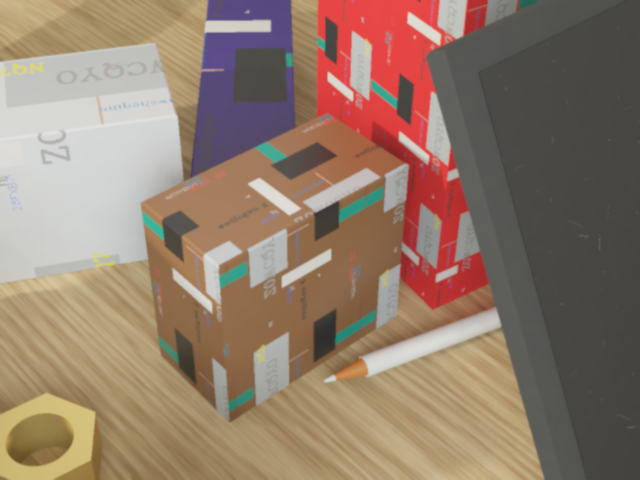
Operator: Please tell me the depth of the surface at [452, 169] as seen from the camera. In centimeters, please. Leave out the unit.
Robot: 40.8
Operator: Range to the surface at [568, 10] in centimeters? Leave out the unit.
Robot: 28.6
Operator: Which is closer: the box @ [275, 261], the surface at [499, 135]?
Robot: surface at [499, 135]
